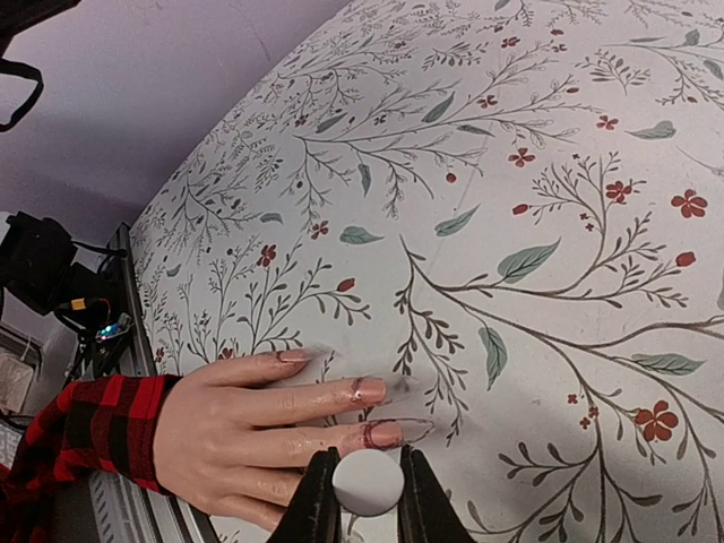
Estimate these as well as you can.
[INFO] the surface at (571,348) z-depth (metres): 0.132
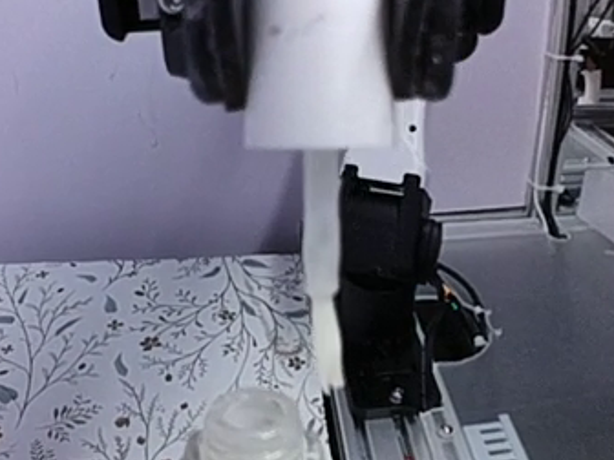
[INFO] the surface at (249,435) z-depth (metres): 0.075
